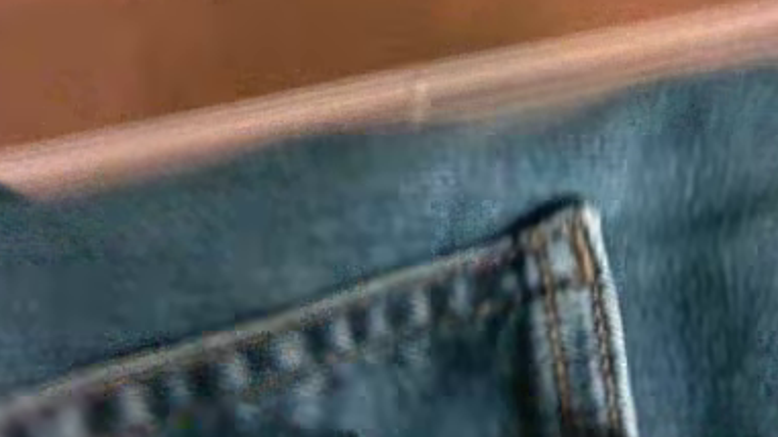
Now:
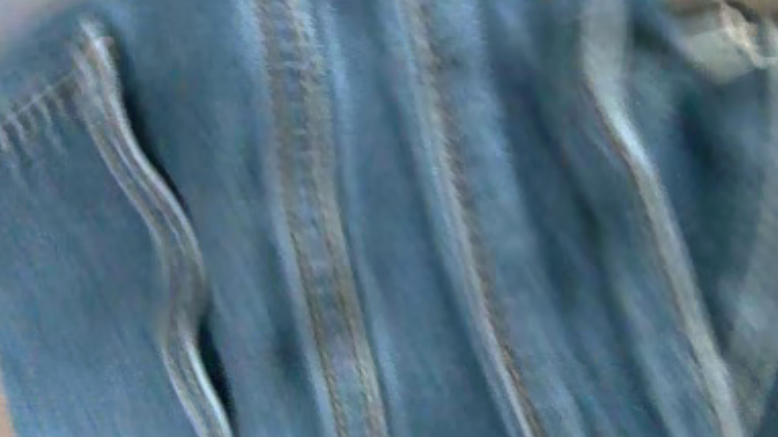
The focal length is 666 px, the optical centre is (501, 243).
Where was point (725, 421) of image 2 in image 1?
out of view
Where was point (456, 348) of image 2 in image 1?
out of view
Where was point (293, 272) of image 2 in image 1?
out of view
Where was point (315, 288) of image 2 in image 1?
out of view
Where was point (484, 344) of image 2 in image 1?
out of view
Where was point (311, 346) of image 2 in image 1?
out of view
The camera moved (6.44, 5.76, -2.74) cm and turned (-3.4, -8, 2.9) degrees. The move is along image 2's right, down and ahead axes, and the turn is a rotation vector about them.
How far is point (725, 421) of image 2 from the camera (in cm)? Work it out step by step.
In image 1: out of view, so can't triangulate
Estimated depth: about 14.3 cm
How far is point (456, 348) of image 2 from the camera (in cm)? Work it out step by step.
In image 1: out of view, so can't triangulate
Estimated depth: about 14.2 cm
